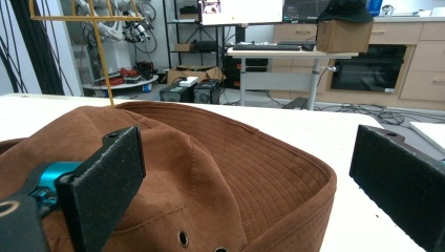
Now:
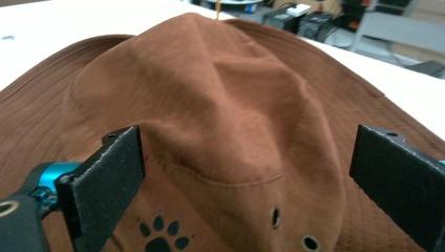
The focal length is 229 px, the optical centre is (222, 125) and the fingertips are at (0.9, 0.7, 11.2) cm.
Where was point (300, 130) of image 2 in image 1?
[194, 173]
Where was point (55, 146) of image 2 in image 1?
out of view
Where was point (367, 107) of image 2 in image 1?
[250, 142]
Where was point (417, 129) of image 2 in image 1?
[283, 147]
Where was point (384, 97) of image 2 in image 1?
[259, 131]
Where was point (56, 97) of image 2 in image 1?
out of view
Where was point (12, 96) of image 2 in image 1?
out of view
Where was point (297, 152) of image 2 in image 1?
[198, 190]
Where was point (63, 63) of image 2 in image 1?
out of view
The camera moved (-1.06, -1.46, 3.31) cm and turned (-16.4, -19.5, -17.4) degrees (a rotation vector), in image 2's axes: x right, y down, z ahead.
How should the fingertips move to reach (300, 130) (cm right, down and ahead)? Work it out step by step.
Same point in image 1: (194, 173)
Lens distortion: small
Corrected for the turn = (194, 173) rotated by (16.4, 19.5, 17.4) degrees = (269, 109)
Disparity in x = 269 − 300 = -31 px
Pixels from centre = 269 − 222 = 47 px
Depth = (focal length × move right − pixels from centre × move ahead) / disparity = (229 × (-1.06) − 47 × 3.31) / (-31) = (-242.74 − 155.57) / (-31) = -398.31 / (-31) = 12.8 cm
Right of the camera = (x − centre x) × depth / focal length = (300 − 222) × 12.8 / 229 = 4.4 cm
Down from the camera = (y − centre y) × depth / focal length = (130 − 125) × 12.8 / 229 = 0.3 cm
From the fingertips = (right, down, depth) − fingertips = (4.4, 0.3, 12.8) − (0.9, 0.7, 11.2) = (3.5, -0.4, 1.6) cm
Between the fingers? no
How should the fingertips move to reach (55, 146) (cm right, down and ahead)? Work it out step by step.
Same point in image 1: out of view, so can't triangulate
Estimated depth ≈ 17.2 cm
Right of the camera ≈ -12.7 cm
Down from the camera ≈ 1.6 cm
From the fingertips = (right, down, depth) − fingertips = (-12.7, 1.6, 17.2) − (0.9, 0.7, 11.2) = (-13.6, 0.9, 6.0) cm
Between the fingers? no
